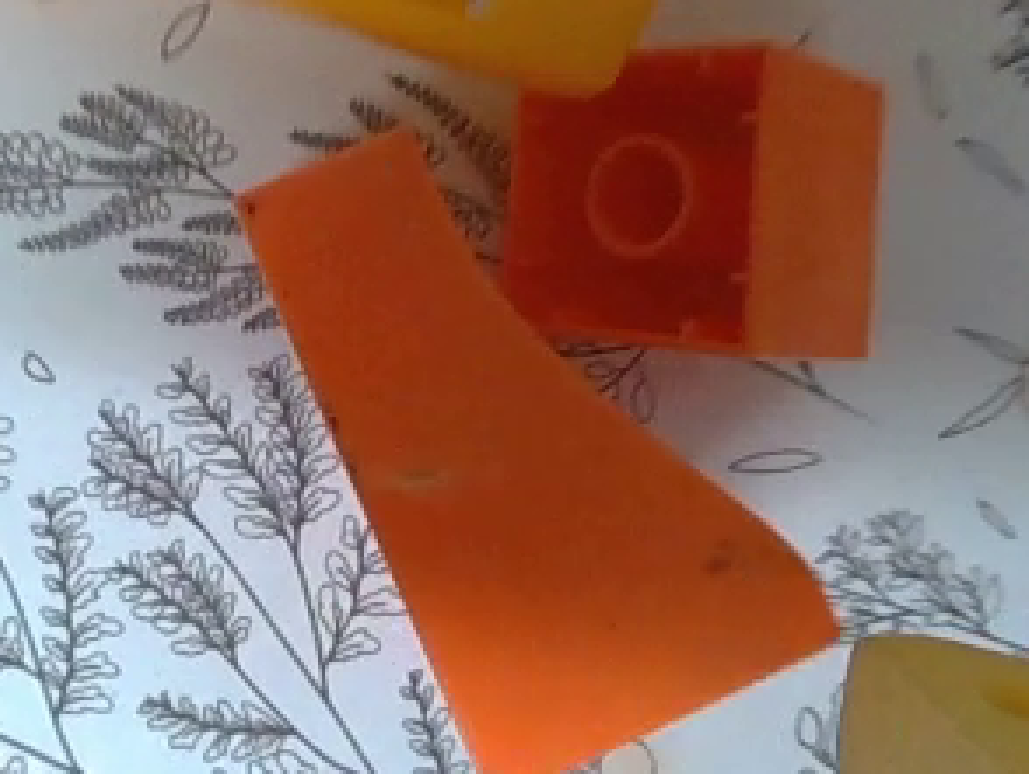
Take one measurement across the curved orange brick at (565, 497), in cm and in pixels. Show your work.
Actual size ≈ 6.2 cm
Edge pixels: (397, 133), (668, 721)
Size in the image = √((668 - 397)² + (721 - 133)²) = 647 px
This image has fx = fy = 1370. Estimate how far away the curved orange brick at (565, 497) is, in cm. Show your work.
Depth = focal length · actual size / size in the image = 1370 · 6.2 / 647 = 13.1 cm
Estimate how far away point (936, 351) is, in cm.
16.6
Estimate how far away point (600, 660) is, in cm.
13.1
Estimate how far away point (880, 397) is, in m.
0.17
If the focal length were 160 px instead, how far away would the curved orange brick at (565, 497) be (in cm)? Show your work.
Depth = focal length · actual size / size in the image = 160 · 6.2 / 647 = 1.5 cm
